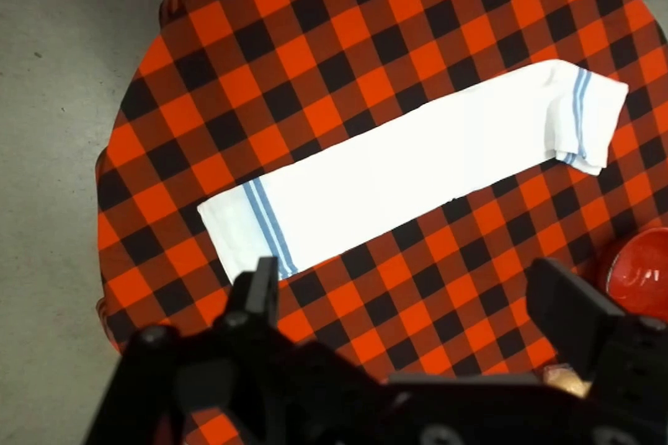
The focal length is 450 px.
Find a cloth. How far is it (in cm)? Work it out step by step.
Pixel: (402, 166)
Endpoints: (210, 237), (625, 99)
Span in pixels = √((625 − 210)² + (237 − 99)²) = 437 px
Actual span ≈ 62.3 cm
Distance from the camera = focal length × actual span ÷ span in pixels = 450 × 62.3 ÷ 437 = 64.2 cm
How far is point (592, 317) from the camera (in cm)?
12.6
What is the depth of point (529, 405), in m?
0.091
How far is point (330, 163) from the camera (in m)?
0.602
